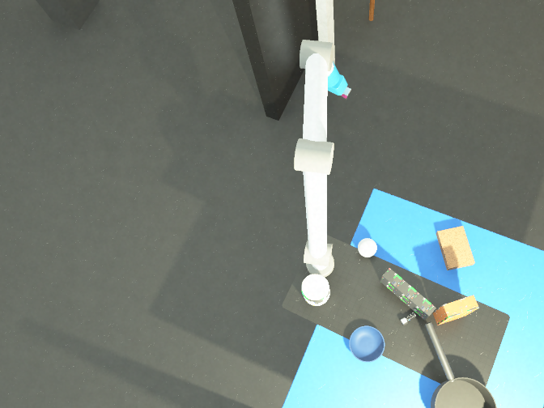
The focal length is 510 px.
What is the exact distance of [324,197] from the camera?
1222 millimetres

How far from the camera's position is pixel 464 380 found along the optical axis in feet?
4.855

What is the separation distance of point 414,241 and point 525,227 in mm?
1161

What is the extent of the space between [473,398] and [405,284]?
15.23 inches

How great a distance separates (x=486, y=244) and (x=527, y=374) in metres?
0.410

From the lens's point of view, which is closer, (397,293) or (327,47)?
(327,47)

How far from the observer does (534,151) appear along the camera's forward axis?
8.572 feet

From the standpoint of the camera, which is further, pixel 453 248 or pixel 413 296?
pixel 453 248

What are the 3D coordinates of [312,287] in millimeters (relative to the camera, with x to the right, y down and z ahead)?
(123, 255, 1541)

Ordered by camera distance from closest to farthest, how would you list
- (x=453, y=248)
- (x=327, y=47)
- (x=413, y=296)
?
(x=327, y=47)
(x=413, y=296)
(x=453, y=248)

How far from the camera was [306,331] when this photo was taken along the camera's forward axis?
2.467m

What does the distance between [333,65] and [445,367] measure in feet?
2.942

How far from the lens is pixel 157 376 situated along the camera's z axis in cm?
249.5

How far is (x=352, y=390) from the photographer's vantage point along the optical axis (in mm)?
1526

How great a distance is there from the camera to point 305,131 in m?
1.125

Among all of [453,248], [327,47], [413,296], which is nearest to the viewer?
[327,47]

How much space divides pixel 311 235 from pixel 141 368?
5.012 feet

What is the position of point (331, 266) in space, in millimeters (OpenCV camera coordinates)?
(193, 202, 1627)

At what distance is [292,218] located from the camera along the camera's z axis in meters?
2.671

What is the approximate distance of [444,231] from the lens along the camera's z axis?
5.315ft

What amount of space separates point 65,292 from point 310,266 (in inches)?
63.86

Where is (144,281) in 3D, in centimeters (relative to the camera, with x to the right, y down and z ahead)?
(-65.4, 39.9, 266.7)
